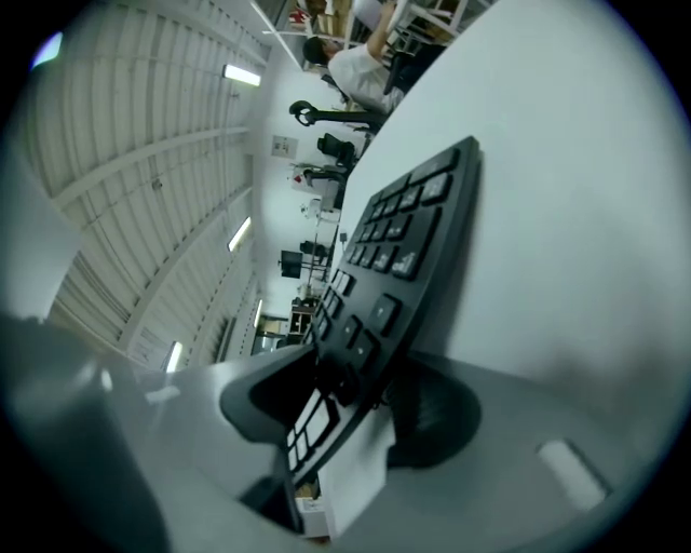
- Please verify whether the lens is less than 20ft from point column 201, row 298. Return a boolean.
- True
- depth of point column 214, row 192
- 7.9ft
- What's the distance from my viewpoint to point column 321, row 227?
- 15.1ft
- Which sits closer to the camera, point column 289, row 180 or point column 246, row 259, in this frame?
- Point column 289, row 180
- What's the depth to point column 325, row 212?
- 13.9ft
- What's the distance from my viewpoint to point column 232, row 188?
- 10.0ft
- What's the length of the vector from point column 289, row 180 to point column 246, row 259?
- 9.4ft
